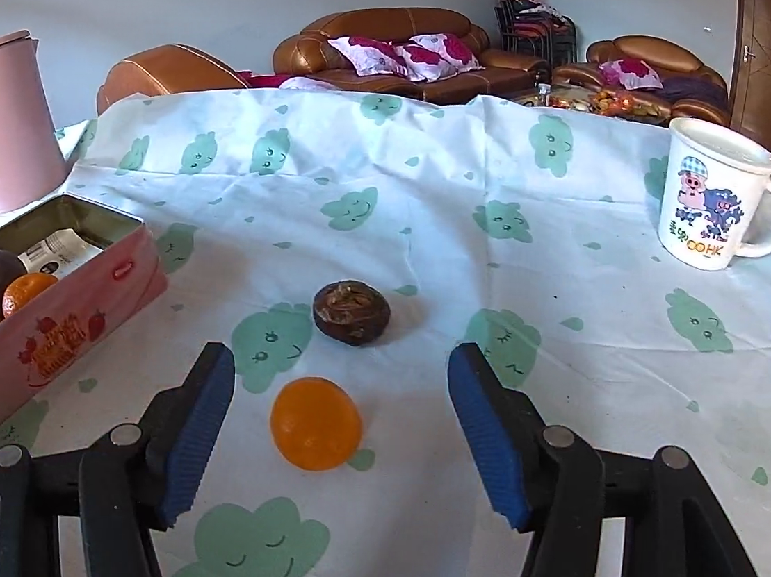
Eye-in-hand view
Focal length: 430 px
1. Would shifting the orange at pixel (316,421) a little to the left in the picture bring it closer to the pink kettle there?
Yes.
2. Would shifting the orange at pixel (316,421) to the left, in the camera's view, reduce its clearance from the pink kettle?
Yes.
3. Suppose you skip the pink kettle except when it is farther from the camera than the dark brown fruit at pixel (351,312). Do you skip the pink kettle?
No.
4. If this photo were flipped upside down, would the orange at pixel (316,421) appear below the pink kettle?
No.
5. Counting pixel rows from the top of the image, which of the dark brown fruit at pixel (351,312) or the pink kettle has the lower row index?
The pink kettle.
